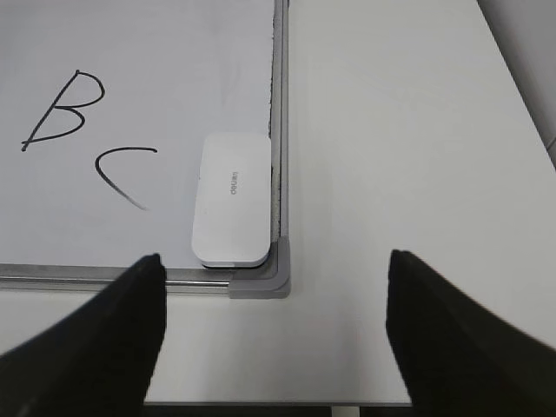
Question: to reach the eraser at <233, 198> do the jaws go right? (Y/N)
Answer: N

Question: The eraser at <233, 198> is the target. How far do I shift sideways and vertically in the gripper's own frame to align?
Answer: left by 0.03 metres, down by 0.08 metres

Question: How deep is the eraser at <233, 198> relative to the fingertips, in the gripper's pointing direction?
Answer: 0.22 metres

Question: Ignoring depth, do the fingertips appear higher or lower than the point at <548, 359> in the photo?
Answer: higher

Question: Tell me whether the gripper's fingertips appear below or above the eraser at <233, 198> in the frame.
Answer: below

